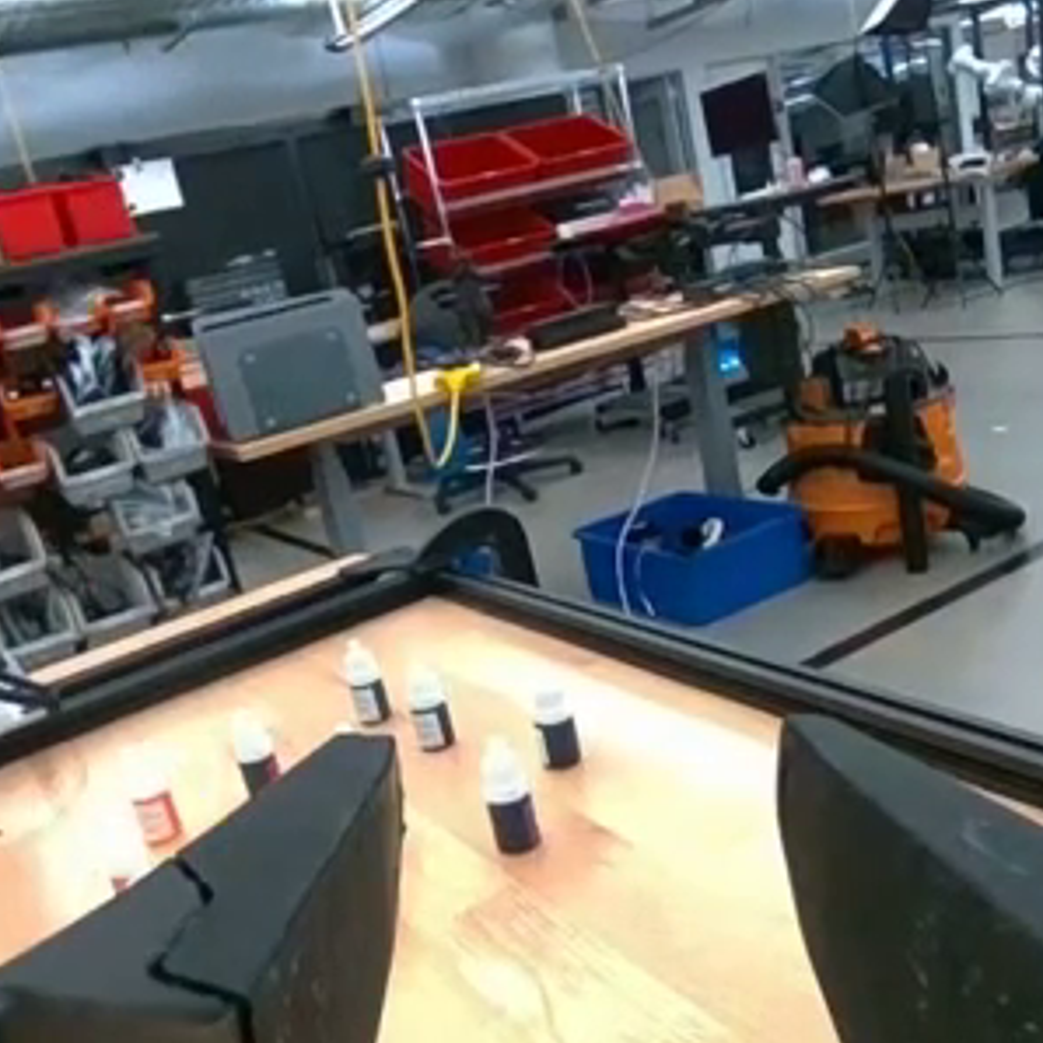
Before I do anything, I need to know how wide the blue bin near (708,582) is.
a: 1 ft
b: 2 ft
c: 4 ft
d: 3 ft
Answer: b
